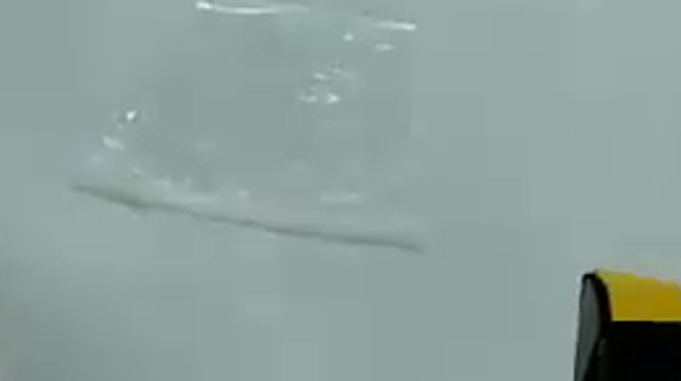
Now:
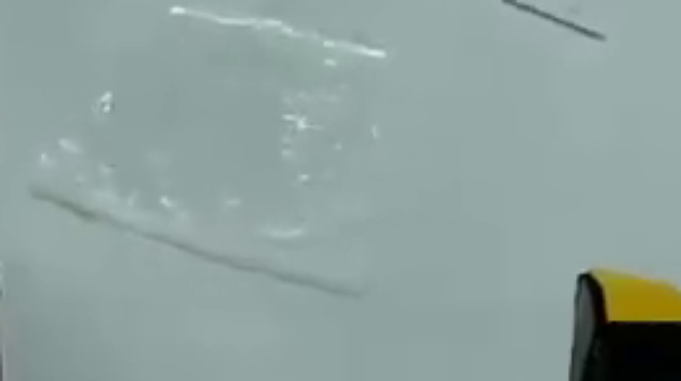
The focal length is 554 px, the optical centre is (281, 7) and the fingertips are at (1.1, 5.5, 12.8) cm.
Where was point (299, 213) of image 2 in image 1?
[342, 181]
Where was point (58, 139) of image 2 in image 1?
[101, 138]
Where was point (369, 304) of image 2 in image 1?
[422, 259]
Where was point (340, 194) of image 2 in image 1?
[380, 159]
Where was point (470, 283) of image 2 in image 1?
[522, 227]
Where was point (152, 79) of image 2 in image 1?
[181, 74]
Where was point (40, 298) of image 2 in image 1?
[93, 285]
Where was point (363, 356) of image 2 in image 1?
[429, 307]
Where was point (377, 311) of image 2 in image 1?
[434, 264]
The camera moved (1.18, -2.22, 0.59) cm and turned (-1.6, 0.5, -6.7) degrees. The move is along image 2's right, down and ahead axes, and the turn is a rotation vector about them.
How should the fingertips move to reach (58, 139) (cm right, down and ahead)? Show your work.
In image 1: (101, 138)
Lens distortion: too large to triangulate
Depth: about 28.3 cm
Right of the camera: about -12.3 cm
Down from the camera: about 7.3 cm
From the fingertips = (right, down, depth) - fingertips = (-12.3, 7.3, 28.3) - (1.1, 5.5, 12.8) = (-13.4, 1.8, 15.5) cm
Between the fingers? no
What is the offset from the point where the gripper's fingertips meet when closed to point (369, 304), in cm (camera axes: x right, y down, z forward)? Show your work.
In image 1: (422, 259)
Lens distortion: too large to triangulate
Depth: about 22.2 cm
Right of the camera: about 3.9 cm
Down from the camera: about 13.4 cm
From the fingertips = (right, down, depth) - fingertips = (3.9, 13.4, 22.2) - (1.1, 5.5, 12.8) = (2.8, 7.9, 9.4) cm
Between the fingers? no
